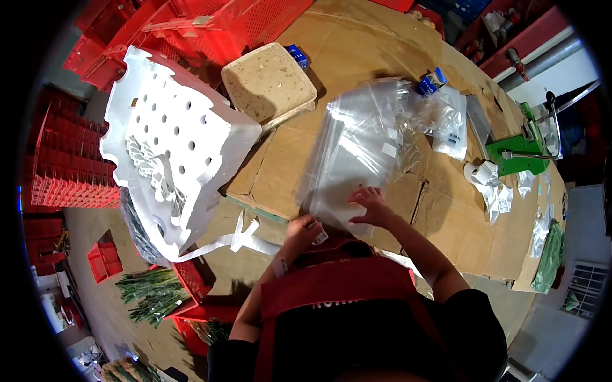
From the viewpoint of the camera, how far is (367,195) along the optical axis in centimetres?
51.9

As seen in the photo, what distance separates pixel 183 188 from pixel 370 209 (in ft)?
1.847

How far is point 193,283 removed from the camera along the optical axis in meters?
1.132

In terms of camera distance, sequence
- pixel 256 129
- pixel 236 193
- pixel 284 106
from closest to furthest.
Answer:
pixel 256 129
pixel 284 106
pixel 236 193

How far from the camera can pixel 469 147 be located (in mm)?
632

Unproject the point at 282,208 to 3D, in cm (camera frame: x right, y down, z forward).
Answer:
(-11.1, 4.8, 54.5)

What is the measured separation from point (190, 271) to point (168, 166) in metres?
1.119

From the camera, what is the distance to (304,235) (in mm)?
416

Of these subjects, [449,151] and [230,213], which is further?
[230,213]

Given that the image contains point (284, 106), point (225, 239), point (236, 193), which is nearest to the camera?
point (284, 106)

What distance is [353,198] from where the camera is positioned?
1.748ft

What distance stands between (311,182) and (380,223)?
0.223 meters

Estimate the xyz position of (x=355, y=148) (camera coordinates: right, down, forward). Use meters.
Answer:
(0.101, -0.131, 0.581)

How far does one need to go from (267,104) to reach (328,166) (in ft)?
0.819

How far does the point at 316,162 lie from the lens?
1.855ft

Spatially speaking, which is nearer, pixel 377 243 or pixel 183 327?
pixel 377 243

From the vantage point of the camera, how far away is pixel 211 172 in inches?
14.43

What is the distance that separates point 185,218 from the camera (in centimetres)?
37.6

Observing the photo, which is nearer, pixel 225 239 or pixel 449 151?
pixel 449 151

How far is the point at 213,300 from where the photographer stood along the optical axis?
1.307 m

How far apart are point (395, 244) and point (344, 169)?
282 millimetres

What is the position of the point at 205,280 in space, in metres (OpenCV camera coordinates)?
(-0.937, 0.717, 1.256)

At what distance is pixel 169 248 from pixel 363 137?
0.659 meters
